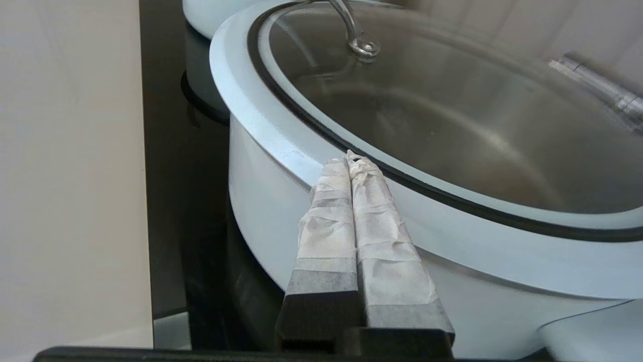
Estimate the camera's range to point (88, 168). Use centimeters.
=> About 26.1 centimeters from the camera.
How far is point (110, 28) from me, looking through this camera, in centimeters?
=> It's roughly 45.4 centimeters from the lens.
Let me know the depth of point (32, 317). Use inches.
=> It's roughly 7.0 inches from the lens.
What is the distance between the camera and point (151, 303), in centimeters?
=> Around 19.3 centimeters.
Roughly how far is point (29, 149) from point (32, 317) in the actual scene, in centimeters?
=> They're about 15.6 centimeters apart.
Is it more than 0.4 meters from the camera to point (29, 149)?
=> Nope.
